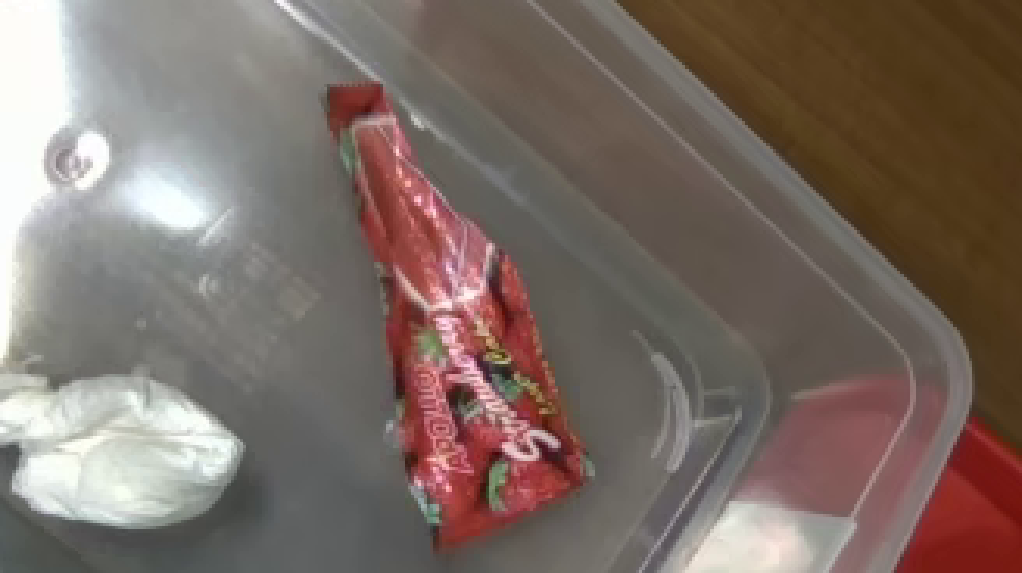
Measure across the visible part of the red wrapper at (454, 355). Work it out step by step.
Actual size ≈ 13.6 cm
Endpoints: (352, 84), (516, 518)
Size in pixels = √((516 - 352)² + (518 - 84)²) = 464 px
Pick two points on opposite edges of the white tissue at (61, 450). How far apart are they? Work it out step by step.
Actual size ≈ 3.1 cm
Endpoints: (57, 514), (66, 386)
Size in pixels = √((66 - 57)² + (514 - 386)²) = 128 px
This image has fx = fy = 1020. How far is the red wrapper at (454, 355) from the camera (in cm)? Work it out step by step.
Depth = focal length × actual size / size in pixels = 1020 × 13.6 / 464 = 29.9 cm
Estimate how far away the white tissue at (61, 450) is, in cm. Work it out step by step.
Depth = focal length × actual size / size in pixels = 1020 × 3.1 / 128 = 24.7 cm
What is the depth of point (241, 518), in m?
0.282
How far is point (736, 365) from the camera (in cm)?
33.0
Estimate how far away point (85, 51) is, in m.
0.291
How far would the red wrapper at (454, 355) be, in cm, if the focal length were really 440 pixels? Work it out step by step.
Depth = focal length × actual size / size in pixels = 440 × 13.6 / 464 = 12.9 cm
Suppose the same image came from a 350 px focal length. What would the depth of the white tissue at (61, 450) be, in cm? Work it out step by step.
Depth = focal length × actual size / size in pixels = 350 × 3.1 / 128 = 8.5 cm
